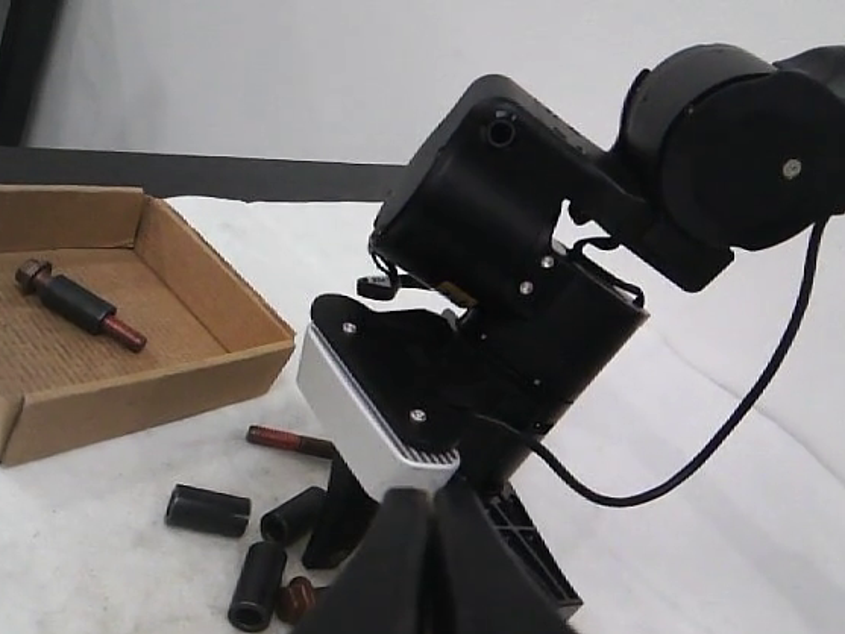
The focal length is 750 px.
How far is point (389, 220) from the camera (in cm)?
26.8
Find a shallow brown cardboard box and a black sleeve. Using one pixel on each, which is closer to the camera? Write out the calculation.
Shallow brown cardboard box: pixel (158, 372), depth ≈ 34.7 cm
Black sleeve: pixel (75, 304), depth ≈ 39.8 cm
Compare the depths: 34.7 < 39.8
Answer: shallow brown cardboard box
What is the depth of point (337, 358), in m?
0.248
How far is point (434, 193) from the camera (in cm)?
25.6
